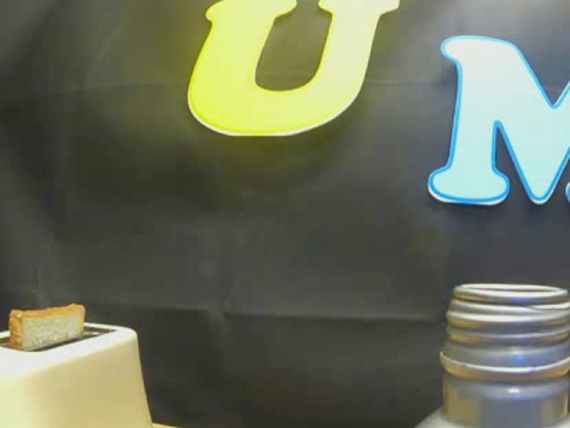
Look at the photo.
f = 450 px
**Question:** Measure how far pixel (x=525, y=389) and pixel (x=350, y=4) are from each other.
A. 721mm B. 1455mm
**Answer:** A

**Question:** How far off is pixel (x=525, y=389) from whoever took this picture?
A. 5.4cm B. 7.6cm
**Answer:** B

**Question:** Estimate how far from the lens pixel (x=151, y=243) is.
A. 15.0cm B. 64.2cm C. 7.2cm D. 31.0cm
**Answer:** B

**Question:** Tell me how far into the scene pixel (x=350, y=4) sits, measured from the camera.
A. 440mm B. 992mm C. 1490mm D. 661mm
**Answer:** D

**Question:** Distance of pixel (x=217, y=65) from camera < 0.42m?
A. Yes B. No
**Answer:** B

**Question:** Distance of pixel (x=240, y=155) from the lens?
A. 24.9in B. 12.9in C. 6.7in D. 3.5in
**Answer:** A

